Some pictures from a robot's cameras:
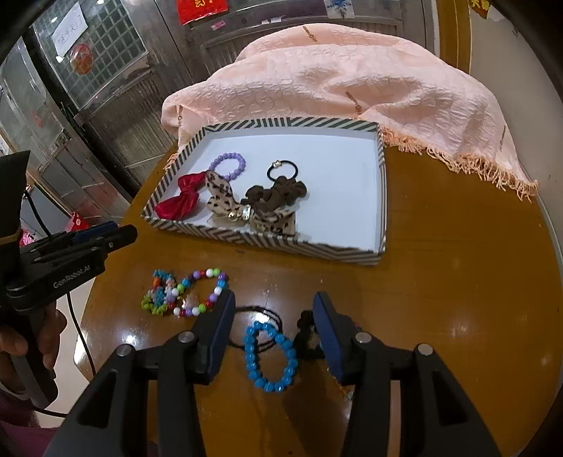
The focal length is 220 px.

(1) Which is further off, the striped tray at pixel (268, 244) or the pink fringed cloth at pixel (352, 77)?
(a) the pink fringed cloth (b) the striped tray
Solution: a
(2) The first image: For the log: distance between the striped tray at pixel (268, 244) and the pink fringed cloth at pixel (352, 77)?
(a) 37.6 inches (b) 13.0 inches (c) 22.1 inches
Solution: b
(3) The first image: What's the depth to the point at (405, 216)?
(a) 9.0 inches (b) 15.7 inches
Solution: a
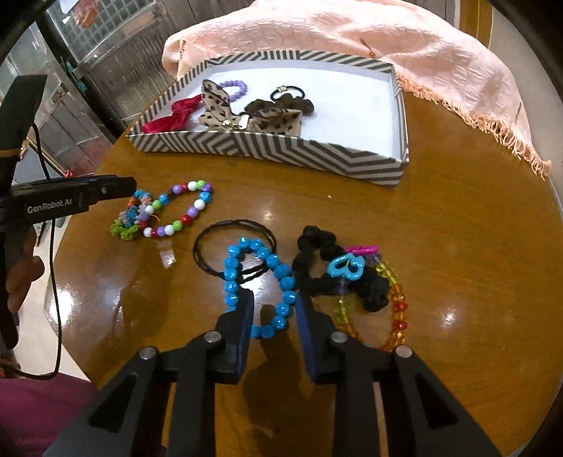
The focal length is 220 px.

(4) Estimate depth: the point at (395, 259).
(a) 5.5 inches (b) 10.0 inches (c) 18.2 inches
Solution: a
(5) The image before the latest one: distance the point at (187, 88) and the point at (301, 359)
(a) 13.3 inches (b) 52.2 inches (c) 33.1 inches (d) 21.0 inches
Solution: d
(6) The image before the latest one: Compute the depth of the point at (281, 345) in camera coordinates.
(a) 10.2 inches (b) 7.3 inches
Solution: b
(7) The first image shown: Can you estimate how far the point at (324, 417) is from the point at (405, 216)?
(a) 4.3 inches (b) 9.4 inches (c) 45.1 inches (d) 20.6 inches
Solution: b
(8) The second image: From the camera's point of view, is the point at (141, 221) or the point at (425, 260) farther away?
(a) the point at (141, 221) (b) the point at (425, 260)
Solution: a
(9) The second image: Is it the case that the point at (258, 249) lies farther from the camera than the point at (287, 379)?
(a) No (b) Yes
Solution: b
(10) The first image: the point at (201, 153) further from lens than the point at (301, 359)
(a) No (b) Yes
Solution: b
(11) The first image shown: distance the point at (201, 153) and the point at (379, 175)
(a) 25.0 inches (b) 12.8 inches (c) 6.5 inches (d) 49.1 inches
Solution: b
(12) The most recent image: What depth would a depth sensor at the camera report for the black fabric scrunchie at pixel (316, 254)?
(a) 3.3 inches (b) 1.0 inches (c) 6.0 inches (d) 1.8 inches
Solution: c
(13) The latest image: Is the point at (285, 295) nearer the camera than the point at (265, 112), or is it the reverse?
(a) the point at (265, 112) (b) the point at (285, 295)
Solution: b
